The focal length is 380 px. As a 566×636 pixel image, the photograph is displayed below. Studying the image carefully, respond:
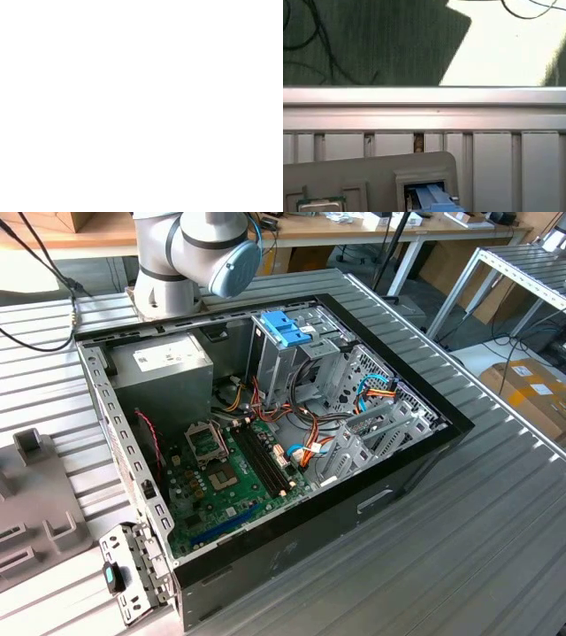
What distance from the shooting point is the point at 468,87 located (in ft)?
1.014

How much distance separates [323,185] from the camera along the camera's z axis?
0.932ft

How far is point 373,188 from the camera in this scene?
28.6 centimetres

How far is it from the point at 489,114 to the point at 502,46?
0.921 metres

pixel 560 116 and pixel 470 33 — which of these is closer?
pixel 560 116

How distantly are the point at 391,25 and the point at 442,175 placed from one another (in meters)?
0.969

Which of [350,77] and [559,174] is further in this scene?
[350,77]

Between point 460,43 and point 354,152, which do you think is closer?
point 354,152

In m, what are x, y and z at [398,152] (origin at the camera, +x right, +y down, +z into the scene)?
(-0.020, 0.038, 0.299)

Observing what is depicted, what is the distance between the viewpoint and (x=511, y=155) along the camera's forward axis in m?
0.305

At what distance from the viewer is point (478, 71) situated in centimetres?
117.7

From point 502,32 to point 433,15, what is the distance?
0.723 ft

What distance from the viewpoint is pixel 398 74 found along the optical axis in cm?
116.2

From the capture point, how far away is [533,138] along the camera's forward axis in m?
0.307

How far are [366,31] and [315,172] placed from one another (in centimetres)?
93.1

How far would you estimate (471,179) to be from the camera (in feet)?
0.992

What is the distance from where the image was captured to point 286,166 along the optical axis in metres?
0.287

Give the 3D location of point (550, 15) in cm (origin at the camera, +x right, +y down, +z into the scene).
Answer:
(39.9, -28.5, 120.1)

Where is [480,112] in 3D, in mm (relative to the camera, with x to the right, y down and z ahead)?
(46, 6, 308)

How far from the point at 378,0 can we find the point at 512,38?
436 millimetres

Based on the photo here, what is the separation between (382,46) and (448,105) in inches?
35.15
